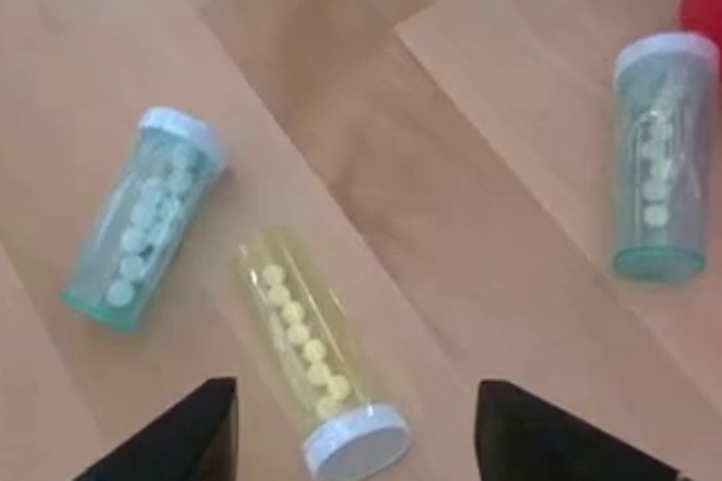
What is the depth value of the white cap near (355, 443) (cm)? 18.2 cm.
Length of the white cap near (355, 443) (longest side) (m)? 0.028 m.
